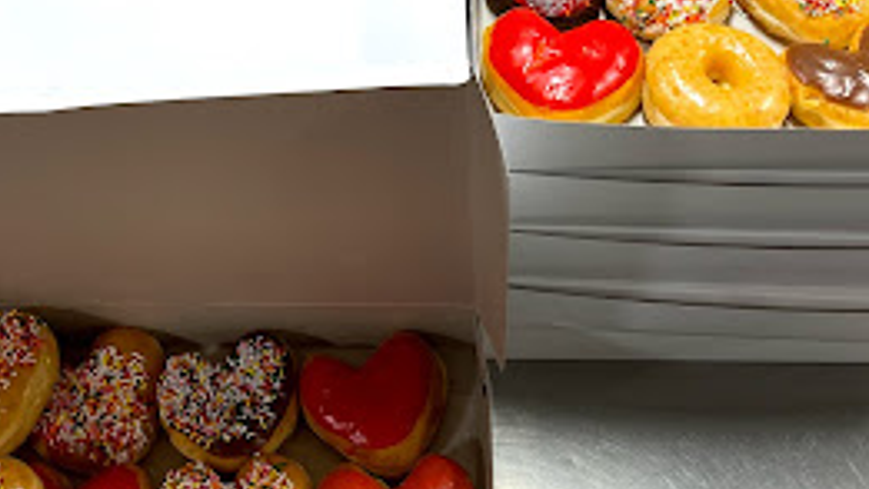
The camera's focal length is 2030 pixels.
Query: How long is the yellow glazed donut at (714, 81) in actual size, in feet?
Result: 0.3 ft.
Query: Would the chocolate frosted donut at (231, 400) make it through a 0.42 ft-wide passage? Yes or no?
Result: Yes.
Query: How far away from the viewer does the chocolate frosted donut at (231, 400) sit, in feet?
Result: 4.1 ft.
